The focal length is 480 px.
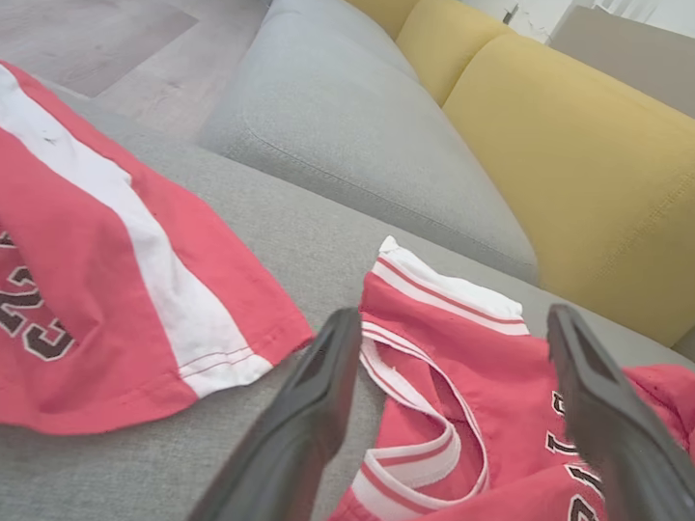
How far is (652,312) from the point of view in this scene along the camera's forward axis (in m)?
0.750

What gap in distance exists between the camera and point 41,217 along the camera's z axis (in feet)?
0.740

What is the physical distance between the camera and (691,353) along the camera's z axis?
2.554ft

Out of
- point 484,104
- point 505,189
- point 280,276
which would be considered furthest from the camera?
point 484,104

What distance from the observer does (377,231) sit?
466 millimetres

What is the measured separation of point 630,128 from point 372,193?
0.492 meters

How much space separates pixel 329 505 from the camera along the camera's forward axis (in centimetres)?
21.8

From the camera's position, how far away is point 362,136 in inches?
28.52

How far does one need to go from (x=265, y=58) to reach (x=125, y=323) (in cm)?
78.4

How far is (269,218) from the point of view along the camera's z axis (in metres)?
0.390

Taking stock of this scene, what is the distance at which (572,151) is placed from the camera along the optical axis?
0.853 metres

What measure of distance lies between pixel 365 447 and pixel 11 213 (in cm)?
19.0

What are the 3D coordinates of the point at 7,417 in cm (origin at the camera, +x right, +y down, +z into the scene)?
(-11.6, 5.4, 18.6)

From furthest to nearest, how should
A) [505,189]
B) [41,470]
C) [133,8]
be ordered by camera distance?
[133,8], [505,189], [41,470]

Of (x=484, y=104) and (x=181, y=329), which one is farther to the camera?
(x=484, y=104)

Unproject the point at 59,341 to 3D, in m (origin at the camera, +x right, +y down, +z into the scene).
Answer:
(-0.119, 0.034, 0.224)

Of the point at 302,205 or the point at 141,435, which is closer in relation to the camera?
the point at 141,435

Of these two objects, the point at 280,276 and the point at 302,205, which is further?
the point at 302,205

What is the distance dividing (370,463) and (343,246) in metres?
0.219

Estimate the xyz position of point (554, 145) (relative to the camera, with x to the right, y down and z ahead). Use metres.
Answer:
(0.429, -0.244, 0.919)

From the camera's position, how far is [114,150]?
32.3cm

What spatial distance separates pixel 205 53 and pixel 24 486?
1863mm

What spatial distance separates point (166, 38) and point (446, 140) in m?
1.207
